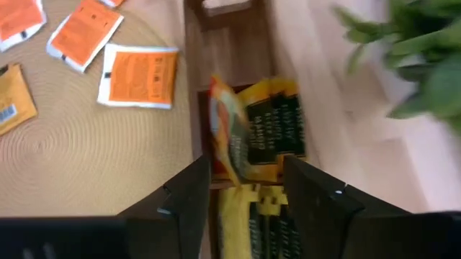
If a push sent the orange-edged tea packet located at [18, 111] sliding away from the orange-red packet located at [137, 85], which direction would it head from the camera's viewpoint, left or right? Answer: left
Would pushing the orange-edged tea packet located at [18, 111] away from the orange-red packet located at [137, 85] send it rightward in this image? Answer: no
